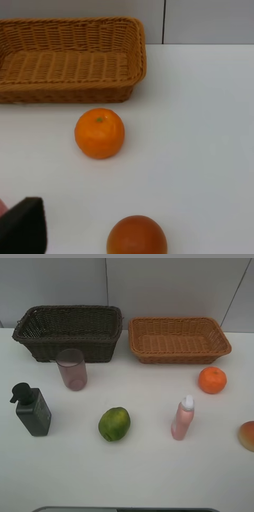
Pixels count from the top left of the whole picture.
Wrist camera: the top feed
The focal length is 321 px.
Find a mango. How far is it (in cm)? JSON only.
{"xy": [137, 236], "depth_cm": 32.6}
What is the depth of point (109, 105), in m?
0.533
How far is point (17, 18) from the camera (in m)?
0.613
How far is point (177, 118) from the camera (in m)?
0.516
